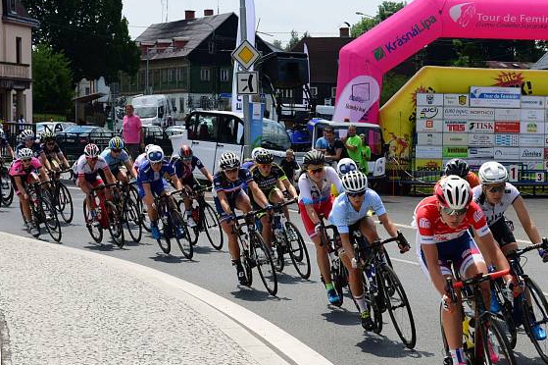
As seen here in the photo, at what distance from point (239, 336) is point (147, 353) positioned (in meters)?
1.13

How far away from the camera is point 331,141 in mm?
25714

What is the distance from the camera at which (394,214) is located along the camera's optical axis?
80.4 ft

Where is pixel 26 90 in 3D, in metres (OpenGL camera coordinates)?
(-16.39, 6.08, -77.00)

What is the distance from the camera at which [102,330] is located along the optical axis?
10161 mm

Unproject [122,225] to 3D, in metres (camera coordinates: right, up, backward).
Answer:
(-2.50, -0.70, -18.98)

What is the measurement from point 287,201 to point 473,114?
17811mm

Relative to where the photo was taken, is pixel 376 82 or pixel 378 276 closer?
pixel 378 276

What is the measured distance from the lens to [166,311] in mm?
11257

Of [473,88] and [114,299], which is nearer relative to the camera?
[114,299]

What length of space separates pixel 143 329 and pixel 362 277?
2.04 metres

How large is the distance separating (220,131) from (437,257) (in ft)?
73.6

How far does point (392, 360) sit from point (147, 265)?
7.69 metres

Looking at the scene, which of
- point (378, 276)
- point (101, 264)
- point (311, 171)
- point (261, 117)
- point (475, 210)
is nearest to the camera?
point (475, 210)

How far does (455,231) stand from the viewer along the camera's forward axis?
8146mm

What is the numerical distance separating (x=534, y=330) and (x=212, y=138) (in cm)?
2144

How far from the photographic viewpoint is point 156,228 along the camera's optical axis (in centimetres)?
1776

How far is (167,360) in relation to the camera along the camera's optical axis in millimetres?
8739

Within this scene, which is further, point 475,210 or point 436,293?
point 436,293

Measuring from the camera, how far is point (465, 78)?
31182mm

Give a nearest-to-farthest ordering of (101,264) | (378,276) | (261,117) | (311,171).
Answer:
(378,276) < (311,171) < (101,264) < (261,117)

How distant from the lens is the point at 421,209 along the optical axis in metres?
8.00

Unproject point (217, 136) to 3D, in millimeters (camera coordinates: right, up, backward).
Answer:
(-1482, 1189, -30091)
